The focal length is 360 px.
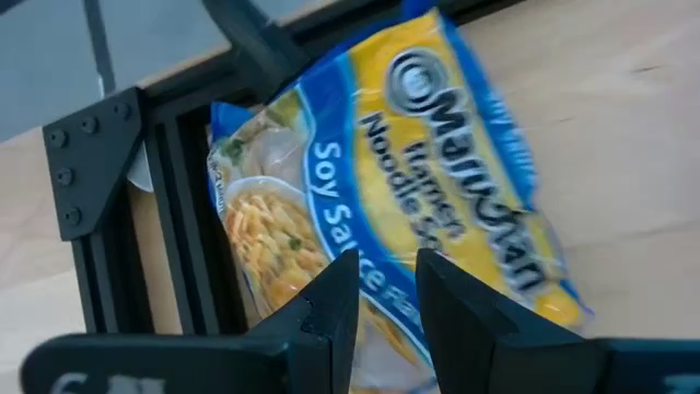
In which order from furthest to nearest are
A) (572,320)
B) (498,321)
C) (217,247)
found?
(217,247)
(572,320)
(498,321)

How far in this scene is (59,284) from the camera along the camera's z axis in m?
0.183

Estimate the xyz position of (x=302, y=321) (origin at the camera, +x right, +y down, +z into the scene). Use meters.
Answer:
(-0.009, 0.021, 0.063)

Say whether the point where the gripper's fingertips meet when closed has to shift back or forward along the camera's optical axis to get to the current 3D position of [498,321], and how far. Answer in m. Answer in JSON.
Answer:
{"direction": "back", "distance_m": 0.047}

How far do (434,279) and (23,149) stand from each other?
9.47 inches

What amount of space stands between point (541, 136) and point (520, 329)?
10.1cm

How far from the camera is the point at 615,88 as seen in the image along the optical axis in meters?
0.132

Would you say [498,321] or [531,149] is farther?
[531,149]

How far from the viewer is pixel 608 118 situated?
13.2 cm

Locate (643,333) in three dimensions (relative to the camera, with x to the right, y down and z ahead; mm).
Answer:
(106, 48, 127)

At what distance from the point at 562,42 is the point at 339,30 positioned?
0.092m

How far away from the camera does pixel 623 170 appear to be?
13.0cm

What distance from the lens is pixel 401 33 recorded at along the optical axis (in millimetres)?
125

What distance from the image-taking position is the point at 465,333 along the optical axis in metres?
0.069

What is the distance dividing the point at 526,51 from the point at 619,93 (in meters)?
0.037

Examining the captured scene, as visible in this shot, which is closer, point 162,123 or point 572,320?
point 572,320

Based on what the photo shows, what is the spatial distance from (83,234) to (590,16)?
0.793 feet

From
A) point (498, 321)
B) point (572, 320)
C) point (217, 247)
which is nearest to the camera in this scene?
point (498, 321)

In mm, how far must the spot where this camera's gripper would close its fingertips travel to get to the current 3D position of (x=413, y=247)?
21

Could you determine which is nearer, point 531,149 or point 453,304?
point 453,304

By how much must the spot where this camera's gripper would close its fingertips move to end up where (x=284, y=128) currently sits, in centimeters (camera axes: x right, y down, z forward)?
(-3.6, -4.7, 2.7)

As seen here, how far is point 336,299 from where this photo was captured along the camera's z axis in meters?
0.072

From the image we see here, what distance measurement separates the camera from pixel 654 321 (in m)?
0.125

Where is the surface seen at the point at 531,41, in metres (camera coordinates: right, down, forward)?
(0.071, -0.064, 0.141)

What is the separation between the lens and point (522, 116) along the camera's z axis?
142 millimetres

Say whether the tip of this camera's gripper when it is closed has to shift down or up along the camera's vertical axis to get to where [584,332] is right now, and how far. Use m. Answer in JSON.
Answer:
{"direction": "down", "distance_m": 0.031}

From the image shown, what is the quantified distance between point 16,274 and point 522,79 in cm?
27.0
